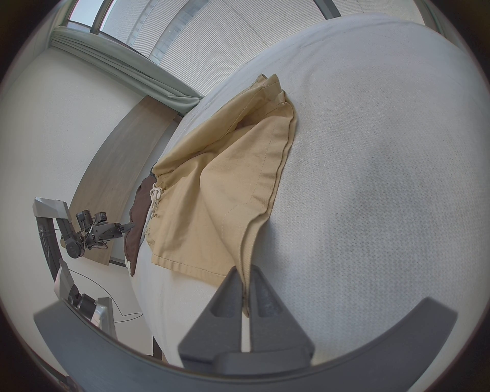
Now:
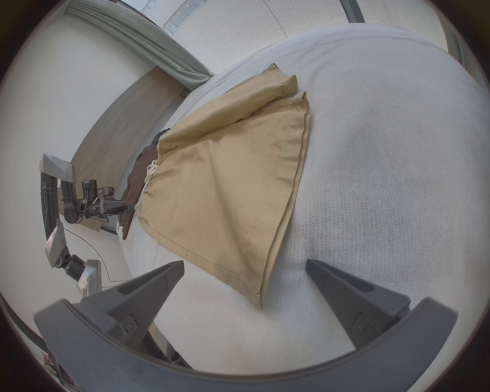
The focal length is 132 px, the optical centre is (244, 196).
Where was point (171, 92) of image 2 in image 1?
[165, 119]
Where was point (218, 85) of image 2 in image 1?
[209, 105]
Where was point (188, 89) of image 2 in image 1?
[181, 114]
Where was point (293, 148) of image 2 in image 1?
moved
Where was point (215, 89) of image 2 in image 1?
[205, 112]
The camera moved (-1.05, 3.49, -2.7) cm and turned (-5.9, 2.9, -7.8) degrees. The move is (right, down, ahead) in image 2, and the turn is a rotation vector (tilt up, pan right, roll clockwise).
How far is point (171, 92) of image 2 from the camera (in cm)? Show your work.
Match in image 1: (165, 119)
Lens distortion: too large to triangulate
Depth ≈ 97.0 cm
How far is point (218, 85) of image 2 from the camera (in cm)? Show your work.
Match in image 1: (209, 105)
Lens distortion: too large to triangulate
Depth ≈ 51.7 cm
